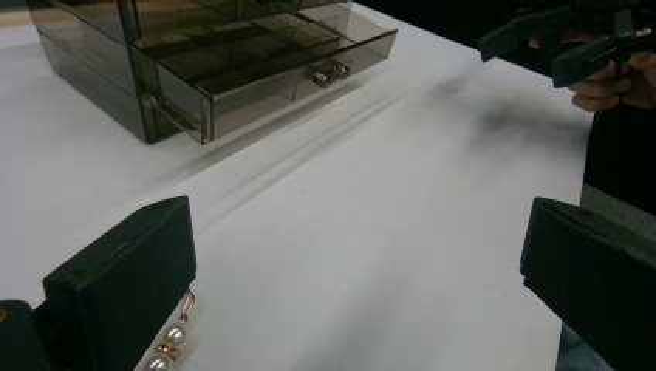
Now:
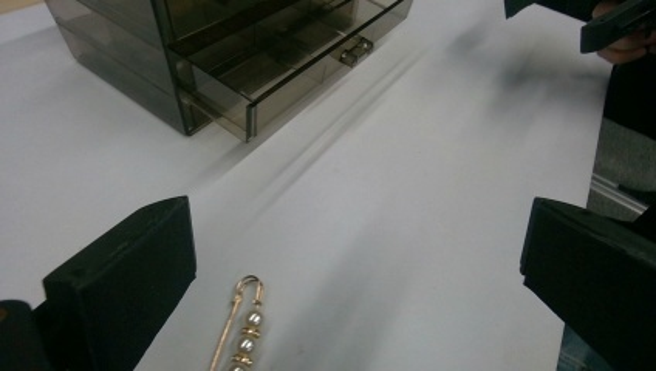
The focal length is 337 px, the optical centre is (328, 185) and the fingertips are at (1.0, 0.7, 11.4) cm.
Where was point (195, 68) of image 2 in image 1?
[160, 68]
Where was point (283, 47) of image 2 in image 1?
[261, 67]
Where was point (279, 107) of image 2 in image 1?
[245, 119]
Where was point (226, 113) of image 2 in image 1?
[187, 117]
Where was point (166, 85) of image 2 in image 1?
[128, 85]
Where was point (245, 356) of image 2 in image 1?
out of view
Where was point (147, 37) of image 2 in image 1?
[113, 33]
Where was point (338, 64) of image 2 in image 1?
[310, 84]
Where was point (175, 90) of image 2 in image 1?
[137, 89]
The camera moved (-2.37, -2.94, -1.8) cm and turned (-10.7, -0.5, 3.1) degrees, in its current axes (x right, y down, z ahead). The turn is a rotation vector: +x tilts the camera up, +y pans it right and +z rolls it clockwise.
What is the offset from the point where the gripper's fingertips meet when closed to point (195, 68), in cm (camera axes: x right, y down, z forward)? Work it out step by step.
Match in image 1: (160, 68)
Lens distortion: small
With the camera's turn undone = (160, 68) rotated by (10.7, 0.5, -3.1) degrees = (141, 3)
Shift in y = 3 - 68 = -65 px
Pixels from centre = 3 - 185 = -182 px
Depth = (focal length * move down - pixels from centre * move ahead) / shift = (337 * (-2.94) - (-182) * (-1.8)) / (-65) = (-990.78 - 327.6) / (-65) = -1318.38 / (-65) = 20.3 cm
Right of the camera = (x - centre x) * depth / focal length = (195 - 328) * 20.3 / 337 = -8.0 cm
Down from the camera = (y - centre y) * depth / focal length = (68 - 185) * 20.3 / 337 = -7.0 cm
Offset = (right, down, depth) - fingertips = (-8.0, -7.0, 20.3) - (1.0, 0.7, 11.4) = (-9.0, -7.7, 8.9) cm
Between the fingers? no
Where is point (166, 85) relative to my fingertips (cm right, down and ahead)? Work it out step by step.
Match in image 1: (128, 85)
Lens distortion: small
With the camera's turn undone = (128, 85) rotated by (10.7, 0.5, -3.1) degrees = (110, 25)
Shift in y = 25 - 85 = -60 px
Pixels from centre = 25 - 185 = -160 px
Depth = (focal length * move down - pixels from centre * move ahead) / shift = (337 * (-2.94) - (-160) * (-1.8)) / (-60) = (-990.78 - 288) / (-60) = -1278.78 / (-60) = 21.3 cm
Right of the camera = (x - centre x) * depth / focal length = (166 - 328) * 21.3 / 337 = -10.2 cm
Down from the camera = (y - centre y) * depth / focal length = (85 - 185) * 21.3 / 337 = -6.3 cm
Offset = (right, down, depth) - fingertips = (-10.2, -6.3, 21.3) - (1.0, 0.7, 11.4) = (-11.2, -7.0, 9.9) cm
Between the fingers? no
